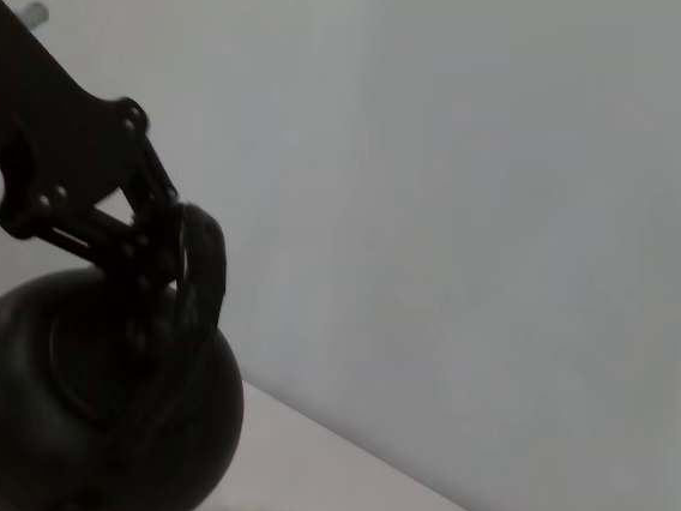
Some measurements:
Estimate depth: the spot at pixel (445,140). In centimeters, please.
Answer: Around 47.0 centimeters.
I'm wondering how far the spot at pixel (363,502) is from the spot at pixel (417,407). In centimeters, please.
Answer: Around 7.8 centimeters.
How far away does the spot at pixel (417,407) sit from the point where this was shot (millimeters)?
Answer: Around 508 millimeters.
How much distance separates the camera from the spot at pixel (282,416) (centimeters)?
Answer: Around 57.1 centimeters.
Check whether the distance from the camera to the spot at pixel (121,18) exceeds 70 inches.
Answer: No.
